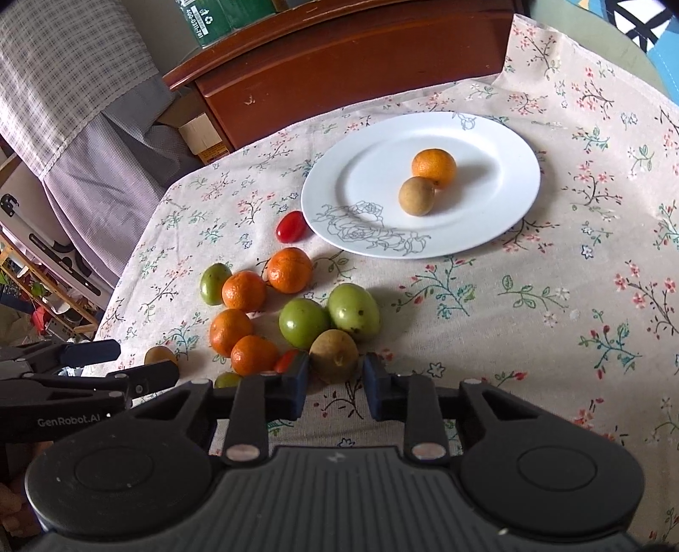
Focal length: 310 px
Is the white plate near column 500, row 212 more remote from the camera than pixel column 425, row 45? Yes or no?
No.
What's the front-to-back distance from the tablecloth near column 530, row 322 to pixel column 539, row 170, relative to the camera? Give it in centimetres.
4.4 cm.
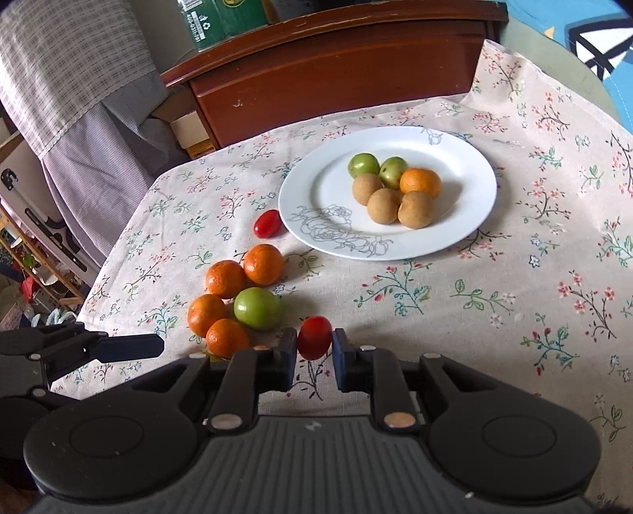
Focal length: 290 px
Is pixel column 179, row 303 more remote from the camera than pixel column 191, row 156? Yes or no?
No.
What's the front-to-back distance from the red cherry tomato near column 315, row 337 to pixel column 211, row 133, relative to the camera? Give it in centimetres.
29.1 cm.
